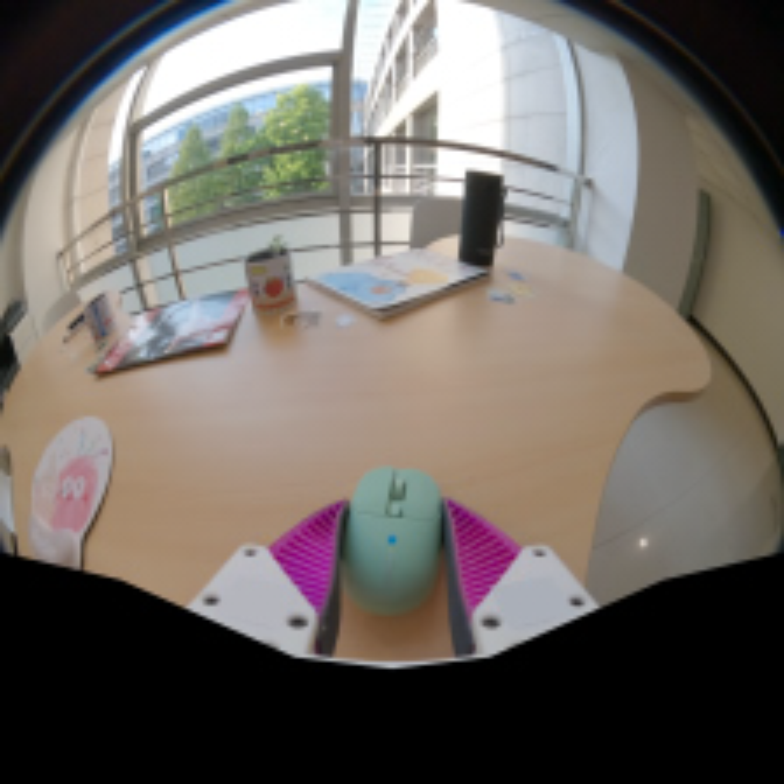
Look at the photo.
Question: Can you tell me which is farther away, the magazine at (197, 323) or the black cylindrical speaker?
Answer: black cylindrical speaker

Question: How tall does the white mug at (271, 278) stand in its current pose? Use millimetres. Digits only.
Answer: 82

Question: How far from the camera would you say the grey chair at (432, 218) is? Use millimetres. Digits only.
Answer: 1182

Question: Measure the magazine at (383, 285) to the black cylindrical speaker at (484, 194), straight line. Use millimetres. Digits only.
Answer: 300

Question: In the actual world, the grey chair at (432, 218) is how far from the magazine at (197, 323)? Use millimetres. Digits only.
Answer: 1124

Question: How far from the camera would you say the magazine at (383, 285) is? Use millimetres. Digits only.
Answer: 467

